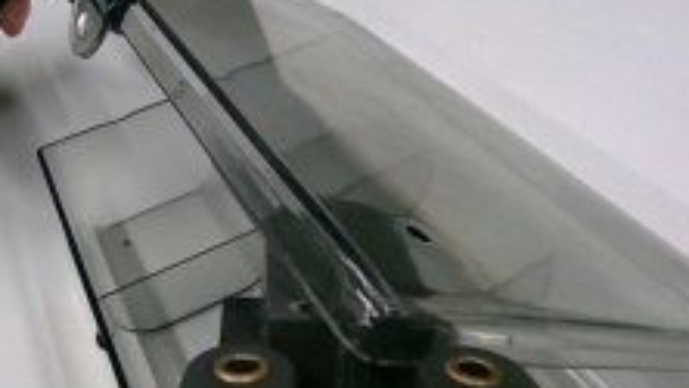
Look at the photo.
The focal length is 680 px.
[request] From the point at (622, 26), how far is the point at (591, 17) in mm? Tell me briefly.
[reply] Around 15 millimeters, point to point.
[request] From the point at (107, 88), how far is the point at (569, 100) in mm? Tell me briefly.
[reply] Around 218 millimeters, point to point.
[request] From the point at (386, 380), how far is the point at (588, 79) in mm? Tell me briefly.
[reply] Around 258 millimeters, point to point.
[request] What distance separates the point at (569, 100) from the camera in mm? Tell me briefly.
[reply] About 296 millimeters.
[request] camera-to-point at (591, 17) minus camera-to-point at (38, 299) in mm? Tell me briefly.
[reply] Roughly 111 millimeters farther from the camera.
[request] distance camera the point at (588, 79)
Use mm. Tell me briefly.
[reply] Somewhere near 306 millimeters.
